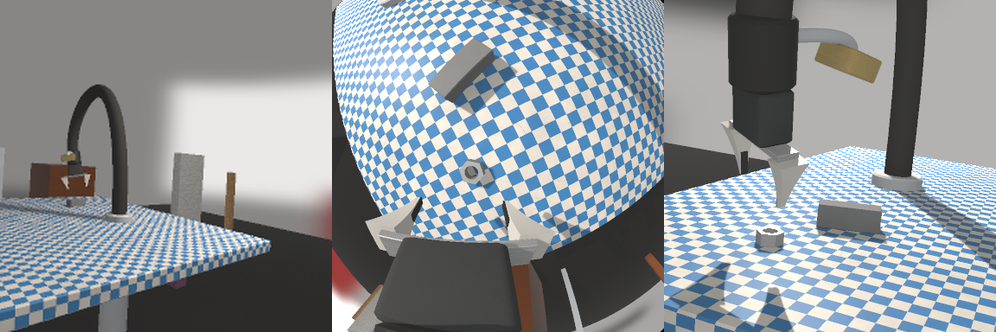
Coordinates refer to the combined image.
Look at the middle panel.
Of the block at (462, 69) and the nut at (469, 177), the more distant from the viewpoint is the nut.
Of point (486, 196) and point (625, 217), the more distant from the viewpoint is point (625, 217).
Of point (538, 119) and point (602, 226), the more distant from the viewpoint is point (602, 226).
